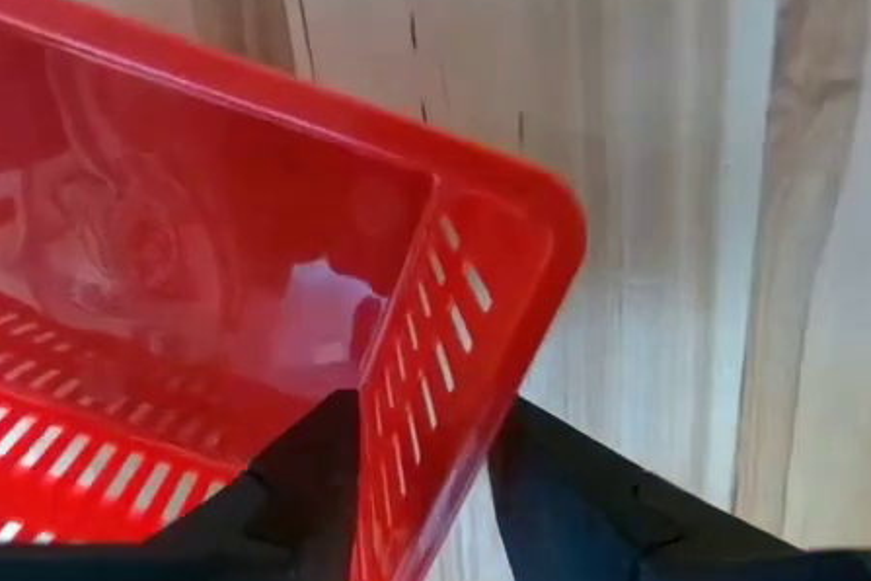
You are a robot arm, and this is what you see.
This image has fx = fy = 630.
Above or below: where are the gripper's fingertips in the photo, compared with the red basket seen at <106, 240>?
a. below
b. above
a
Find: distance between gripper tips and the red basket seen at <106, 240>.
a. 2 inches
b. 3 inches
b
